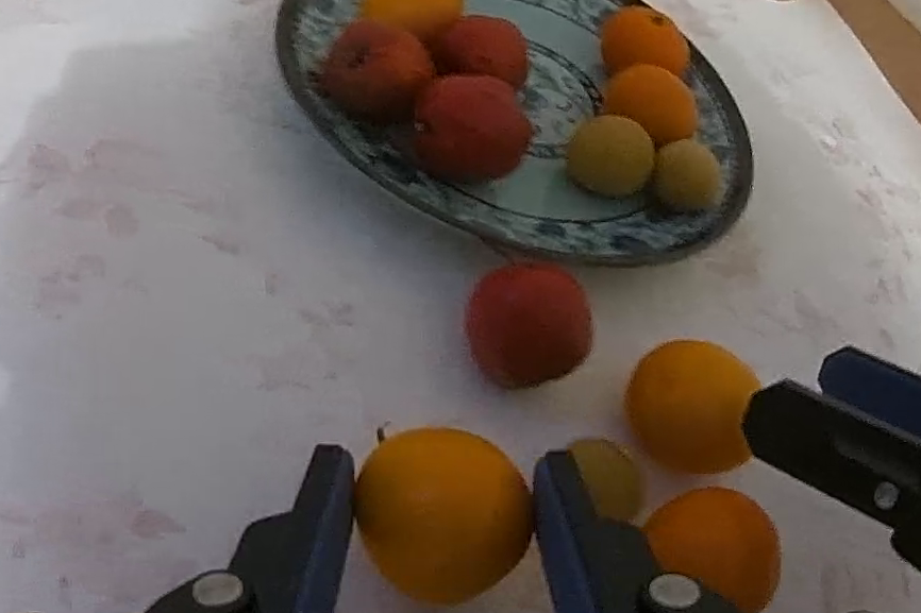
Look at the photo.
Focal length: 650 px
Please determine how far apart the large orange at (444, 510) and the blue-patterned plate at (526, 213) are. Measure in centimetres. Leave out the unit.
10.6
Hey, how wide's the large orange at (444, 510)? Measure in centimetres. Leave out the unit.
3.2
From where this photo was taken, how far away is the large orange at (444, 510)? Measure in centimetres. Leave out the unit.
11.1
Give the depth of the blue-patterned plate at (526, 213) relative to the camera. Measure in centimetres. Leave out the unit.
19.2
